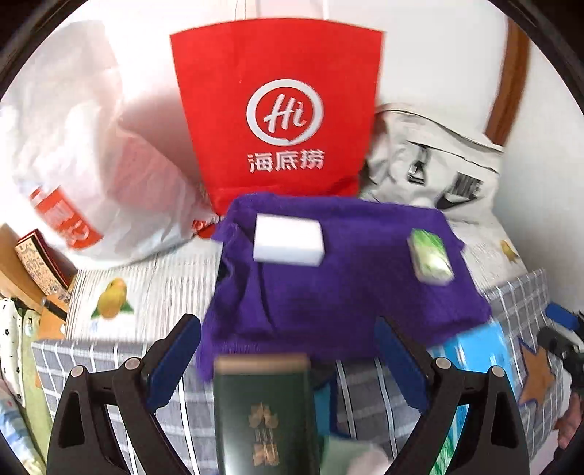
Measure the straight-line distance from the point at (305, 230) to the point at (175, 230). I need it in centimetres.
17.0 cm
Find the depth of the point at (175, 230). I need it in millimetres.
271 mm
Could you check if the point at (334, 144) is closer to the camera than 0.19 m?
no
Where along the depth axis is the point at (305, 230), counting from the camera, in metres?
0.268 m
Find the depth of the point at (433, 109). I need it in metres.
0.334 m
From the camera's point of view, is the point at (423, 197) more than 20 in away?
no
